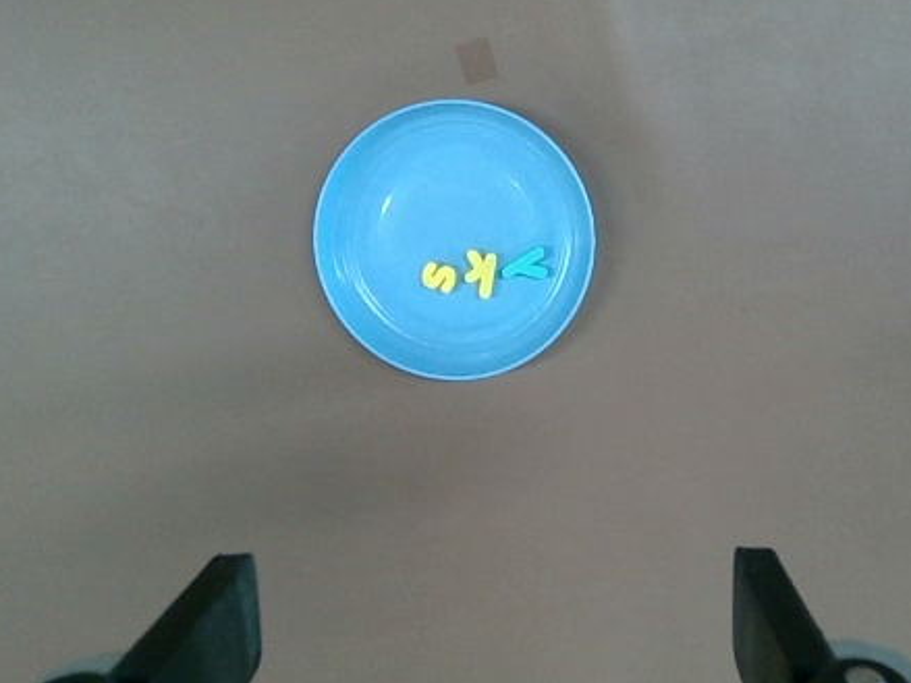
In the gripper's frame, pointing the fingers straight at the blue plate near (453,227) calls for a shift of 6 centimetres to the left and 5 centimetres up.
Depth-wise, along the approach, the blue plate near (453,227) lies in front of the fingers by 43 centimetres.
